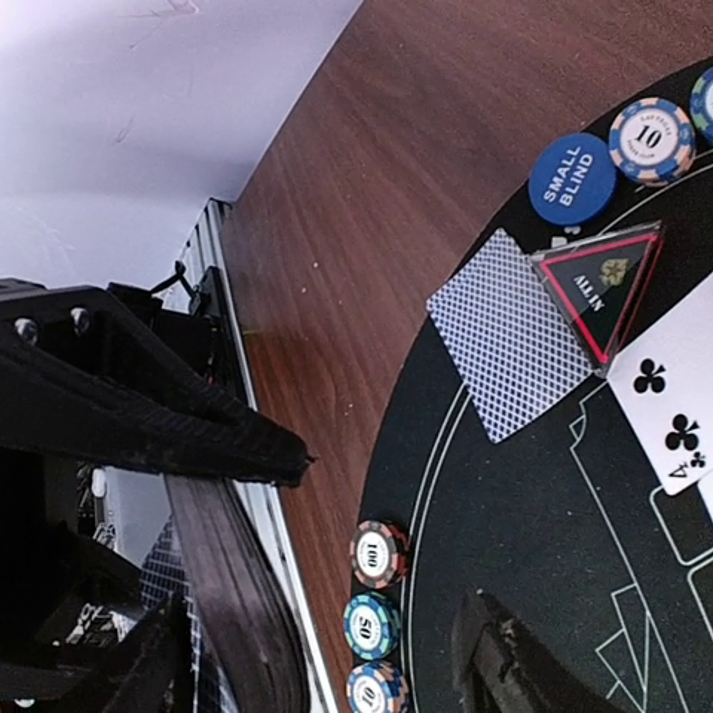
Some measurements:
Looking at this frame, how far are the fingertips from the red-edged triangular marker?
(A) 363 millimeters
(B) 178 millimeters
(B)
